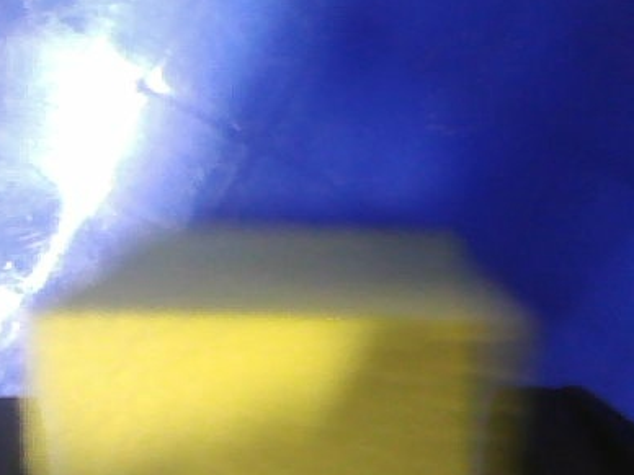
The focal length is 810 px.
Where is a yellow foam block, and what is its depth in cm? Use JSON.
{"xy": [258, 405], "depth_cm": 8.5}
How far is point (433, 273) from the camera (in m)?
0.108
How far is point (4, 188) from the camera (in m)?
0.143
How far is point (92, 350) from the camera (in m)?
0.084
